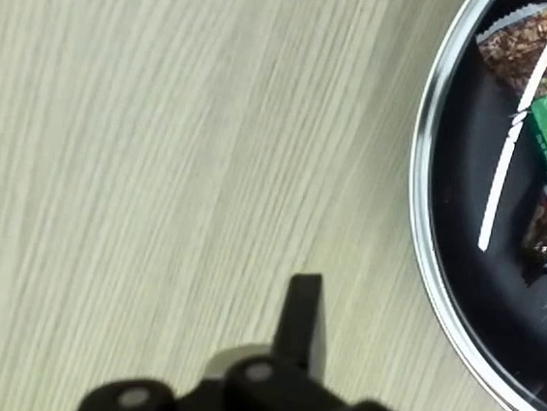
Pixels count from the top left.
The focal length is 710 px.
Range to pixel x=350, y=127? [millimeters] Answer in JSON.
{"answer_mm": 355}
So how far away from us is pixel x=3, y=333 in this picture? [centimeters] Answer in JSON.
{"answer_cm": 41.3}
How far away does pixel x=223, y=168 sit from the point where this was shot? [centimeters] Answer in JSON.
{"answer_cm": 37.1}
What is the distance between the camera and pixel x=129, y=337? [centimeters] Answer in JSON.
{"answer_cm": 40.1}
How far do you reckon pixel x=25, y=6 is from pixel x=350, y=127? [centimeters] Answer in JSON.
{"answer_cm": 16.9}
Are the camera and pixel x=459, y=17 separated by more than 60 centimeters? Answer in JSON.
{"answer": false}
